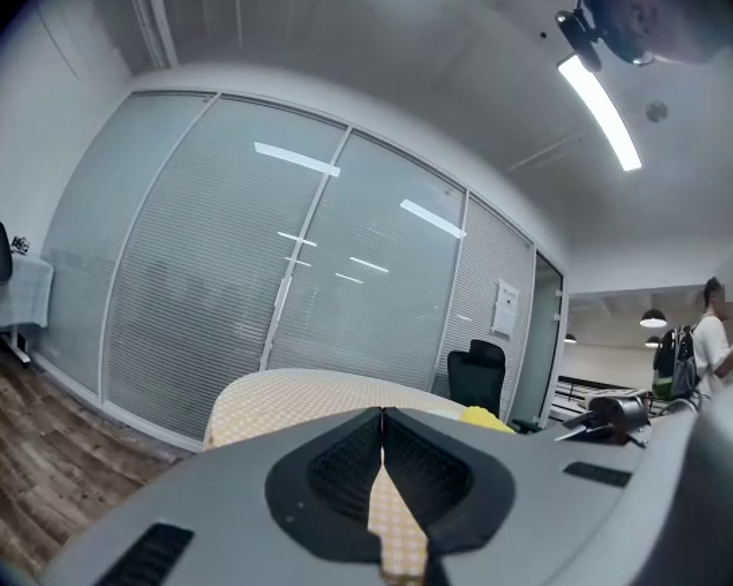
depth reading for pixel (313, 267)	114 cm.
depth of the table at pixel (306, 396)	57 cm.
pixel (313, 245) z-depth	115 cm.
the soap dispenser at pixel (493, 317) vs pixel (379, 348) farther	No soap dispenser visible.
